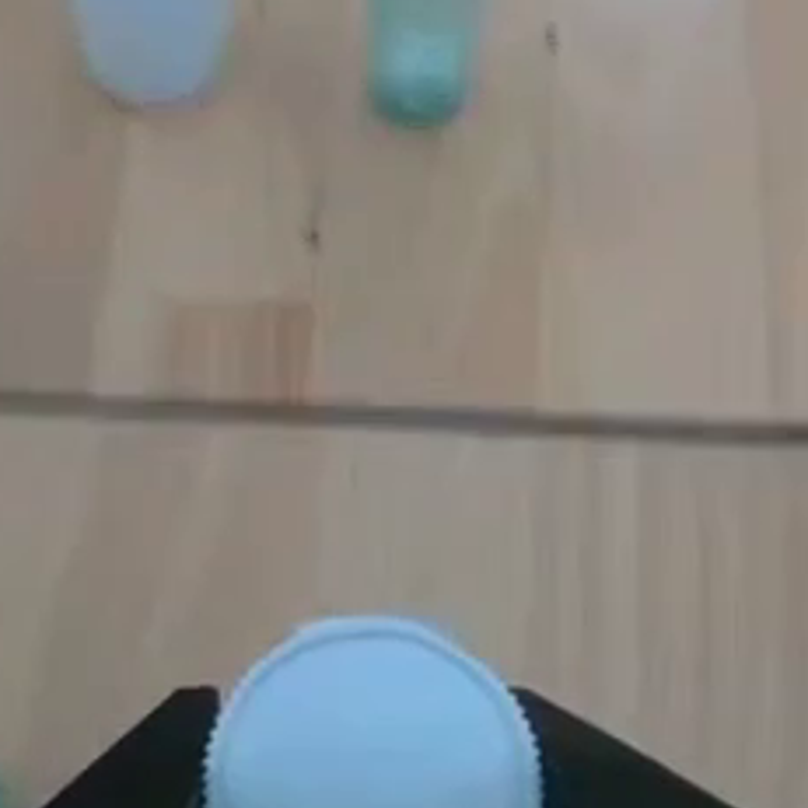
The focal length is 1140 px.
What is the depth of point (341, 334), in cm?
24.4
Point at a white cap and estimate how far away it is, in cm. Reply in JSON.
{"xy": [376, 771], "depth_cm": 8.9}
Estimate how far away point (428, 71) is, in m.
0.245
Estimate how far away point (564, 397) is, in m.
0.235
